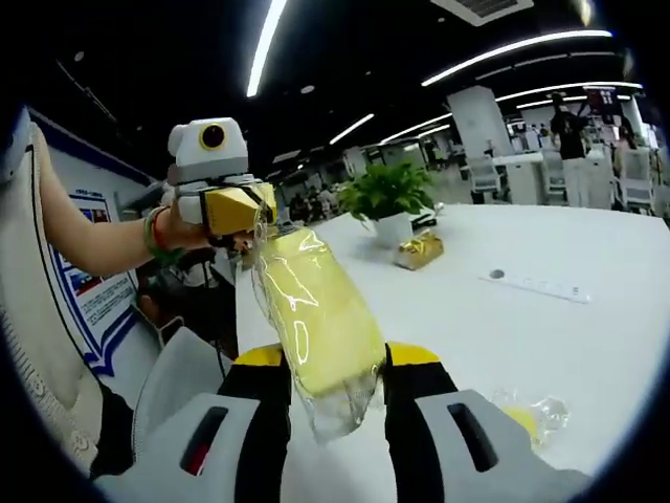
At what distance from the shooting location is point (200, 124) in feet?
0.523

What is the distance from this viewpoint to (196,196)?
133 millimetres

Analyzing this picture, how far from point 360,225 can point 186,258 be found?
3.564 ft

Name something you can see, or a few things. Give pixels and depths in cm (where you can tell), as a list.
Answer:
- potted plant (389, 193): 73.5 cm
- yellow silicone block (314, 304)
- white table (586, 346)
- white power strip (544, 286)

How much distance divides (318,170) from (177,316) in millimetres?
5210

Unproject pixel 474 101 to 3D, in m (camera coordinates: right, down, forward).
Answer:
(3.346, -3.560, 3.684)

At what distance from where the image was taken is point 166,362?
0.280 metres

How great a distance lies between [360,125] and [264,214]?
6196 millimetres

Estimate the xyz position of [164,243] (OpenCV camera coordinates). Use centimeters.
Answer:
(-21.6, -0.5, 21.6)

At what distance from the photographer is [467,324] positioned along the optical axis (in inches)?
13.43

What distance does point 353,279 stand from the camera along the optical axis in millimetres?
711

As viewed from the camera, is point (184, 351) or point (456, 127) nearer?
point (184, 351)

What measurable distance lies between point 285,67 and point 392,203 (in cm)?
310.1

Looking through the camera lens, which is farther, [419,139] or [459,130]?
[419,139]

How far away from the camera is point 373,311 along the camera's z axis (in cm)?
50.3

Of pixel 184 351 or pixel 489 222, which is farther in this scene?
pixel 489 222

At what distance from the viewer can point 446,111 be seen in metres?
4.382

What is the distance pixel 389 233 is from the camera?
0.795 meters
